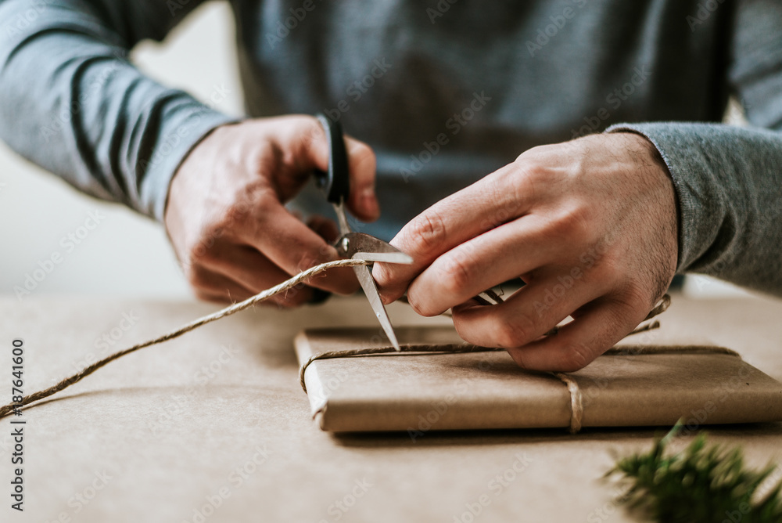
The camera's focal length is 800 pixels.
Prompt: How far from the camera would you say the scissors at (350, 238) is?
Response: Around 382 millimetres.

